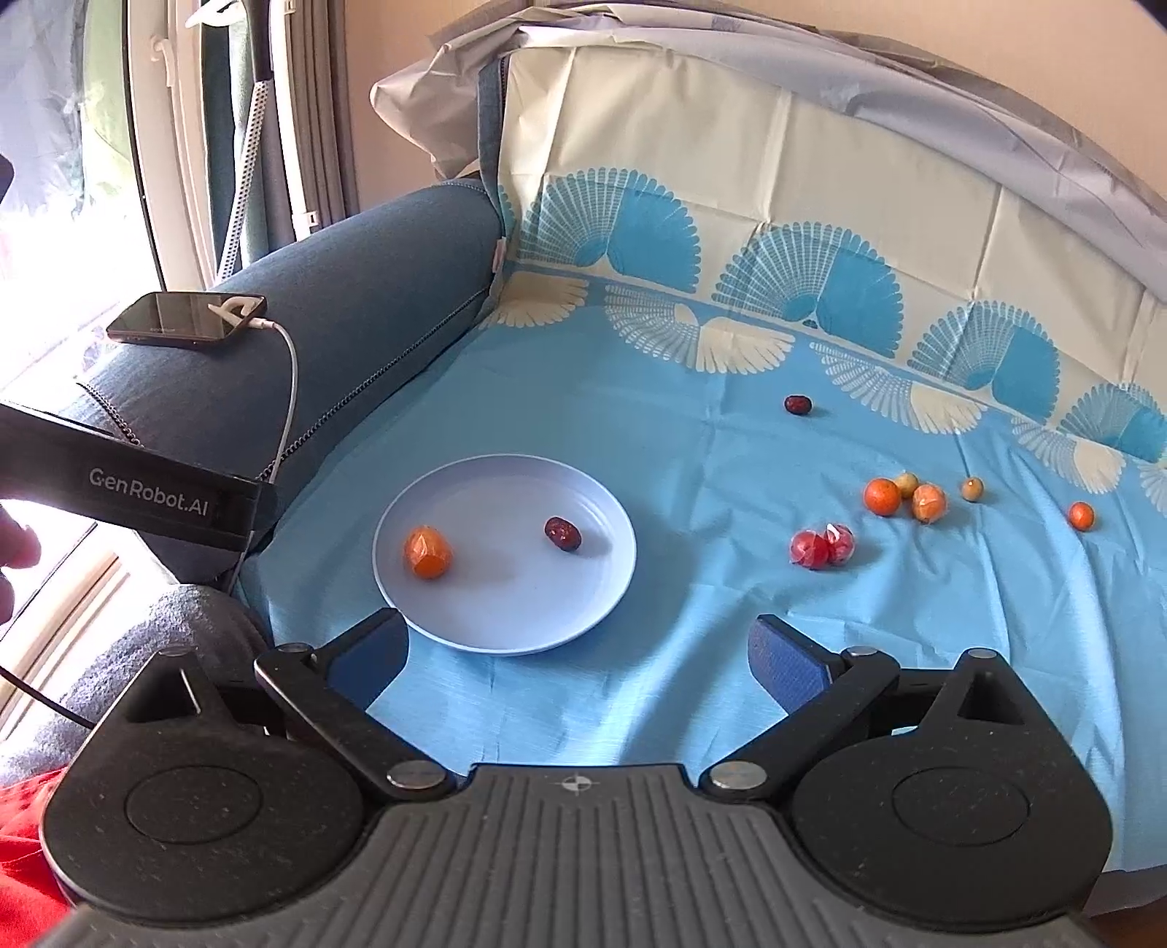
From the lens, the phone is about 36.6 centimetres away.
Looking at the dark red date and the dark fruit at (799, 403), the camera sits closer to the dark red date.
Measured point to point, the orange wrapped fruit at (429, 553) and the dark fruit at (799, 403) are 43.3 centimetres apart.
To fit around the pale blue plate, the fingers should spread 19.8 centimetres.
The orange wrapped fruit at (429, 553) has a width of 3.9 centimetres.
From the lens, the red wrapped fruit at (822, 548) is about 41.9 centimetres away.
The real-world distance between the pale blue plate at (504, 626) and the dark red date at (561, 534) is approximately 8.7 centimetres.
